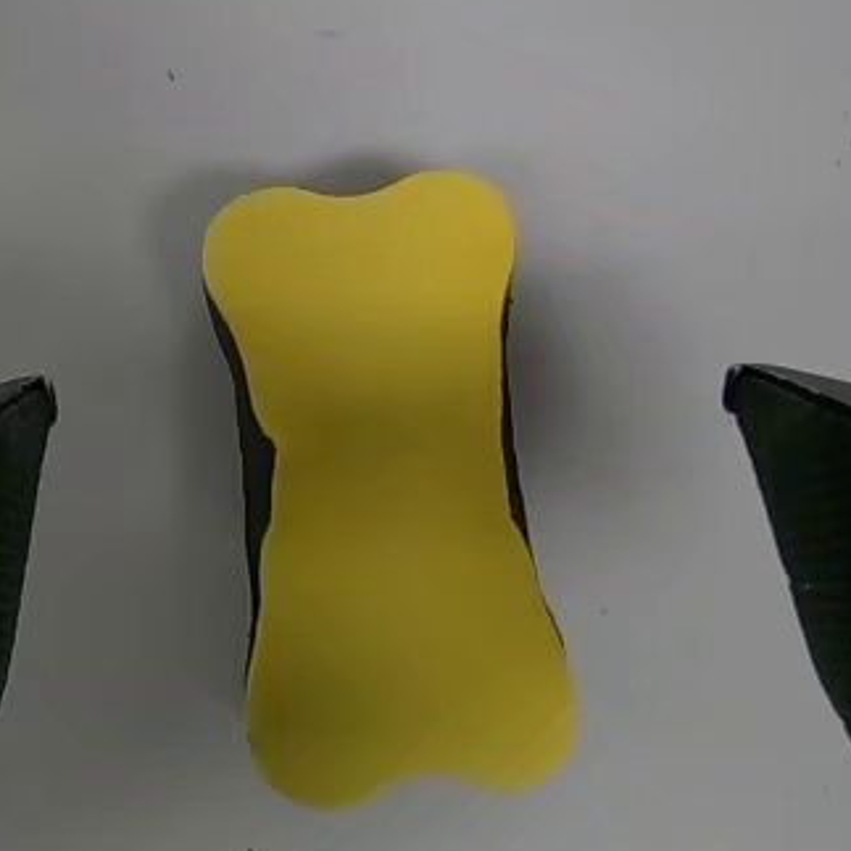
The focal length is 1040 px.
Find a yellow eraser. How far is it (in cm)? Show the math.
Pixel: (385, 483)
Opposite edges: (357, 195), (418, 779)
Apparent size = sqrt((418 - 357)**2 + (779 - 195)**2) = 587 px
True size ~ 6.3 cm
Depth = focal length * true size / apparent size = 1040 * 6.3 / 587 = 11.2 cm
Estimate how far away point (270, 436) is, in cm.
11.4
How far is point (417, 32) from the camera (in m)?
0.14
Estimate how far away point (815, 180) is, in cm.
14.1
